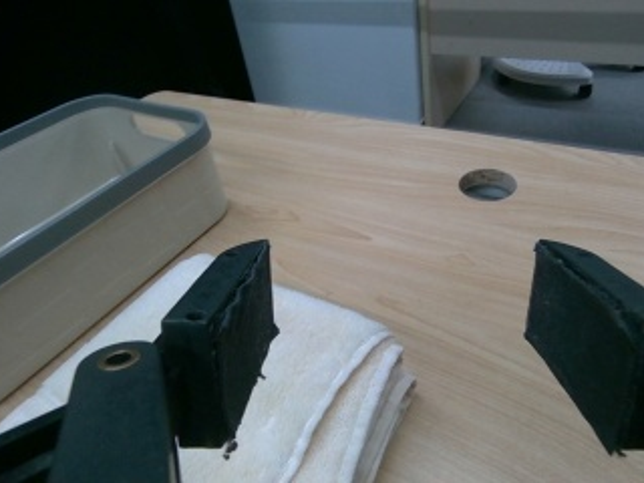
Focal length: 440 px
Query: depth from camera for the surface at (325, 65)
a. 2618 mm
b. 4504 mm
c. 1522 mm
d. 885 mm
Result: c.
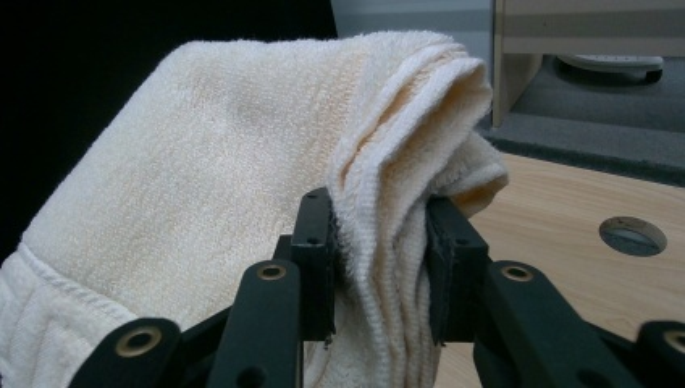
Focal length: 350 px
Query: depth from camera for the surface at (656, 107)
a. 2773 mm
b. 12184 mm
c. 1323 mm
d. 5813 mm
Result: c.
